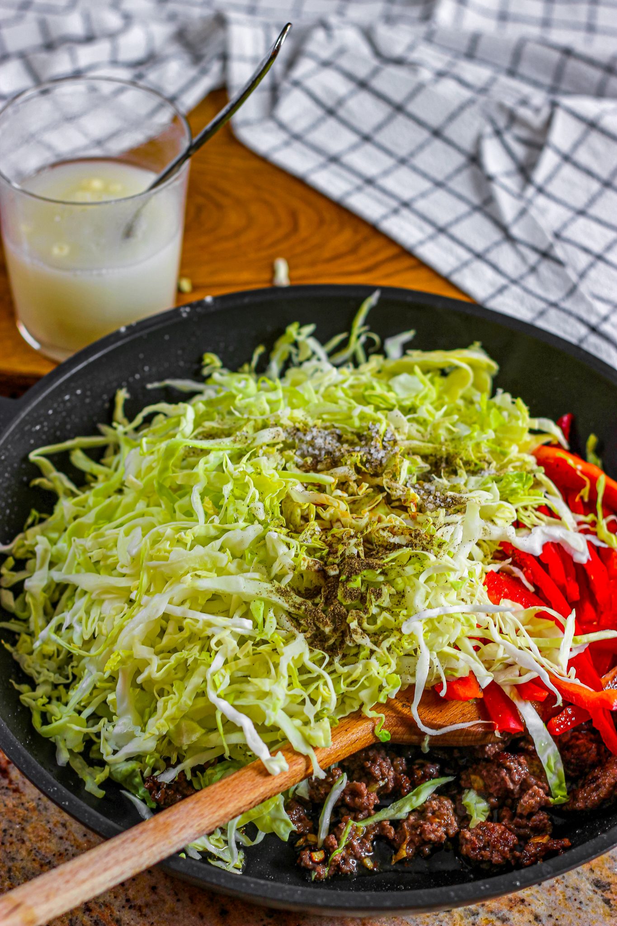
Estimate how far the metal spoon in glass at (214, 122) lies from the surface at (541, 197) in the physical scene. Reply in plain English. The surface at (541, 197) and the metal spoon in glass at (214, 122) sit about 22.4 centimetres from each other.
I'd like to know the distance between the surface at (330, 234) and the surface at (485, 763). Reply in plain English. The surface at (330, 234) and the surface at (485, 763) sit about 32.1 centimetres from each other.
Is the metal spoon in glass at (214, 122) more than 100 centimetres from where the picture was taken? nope
What's the depth of the surface at (412, 235) in this frame? Reply in plain English. The surface at (412, 235) lies at roughly 66.8 centimetres from the camera.
I need to know which is nearer the camera, the surface at (485, 763) or the surface at (541, 197). Reply in plain English. Looking at the surface at (485, 763) and the surface at (541, 197), what sits nearer the lens is the surface at (485, 763).
Estimate the distance from the camera to the surface at (330, 234). Reply in plain English. Seen from the camera, the surface at (330, 234) lies at a depth of 67.6 centimetres.
